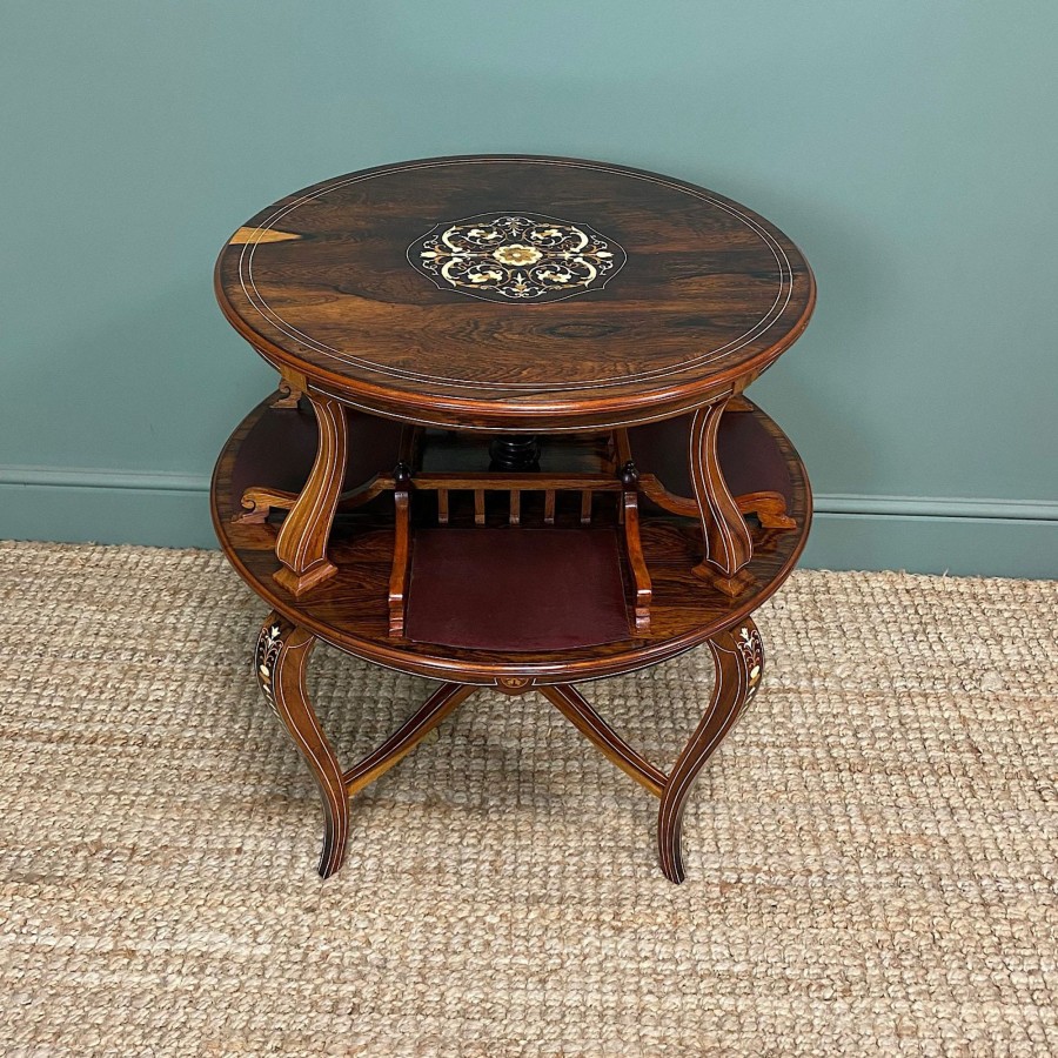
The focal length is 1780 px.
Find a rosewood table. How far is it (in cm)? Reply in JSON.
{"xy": [511, 443], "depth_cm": 238.2}
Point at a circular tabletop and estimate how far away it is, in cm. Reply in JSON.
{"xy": [517, 292], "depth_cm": 222.7}
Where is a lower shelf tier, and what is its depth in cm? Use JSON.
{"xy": [513, 564], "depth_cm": 227.4}
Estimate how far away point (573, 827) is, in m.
2.619
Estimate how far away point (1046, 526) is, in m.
3.062
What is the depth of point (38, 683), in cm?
283.1
